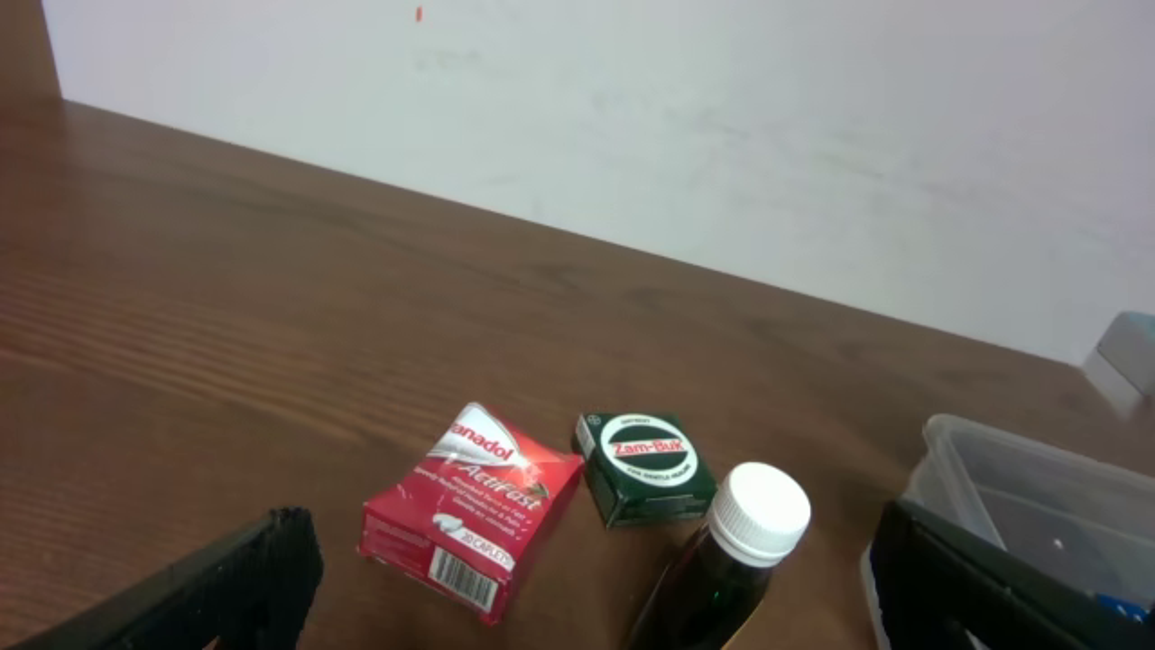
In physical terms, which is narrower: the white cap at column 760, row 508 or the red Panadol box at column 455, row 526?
the white cap
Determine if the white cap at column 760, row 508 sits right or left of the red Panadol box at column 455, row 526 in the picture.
right
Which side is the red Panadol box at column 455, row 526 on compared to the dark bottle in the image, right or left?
left
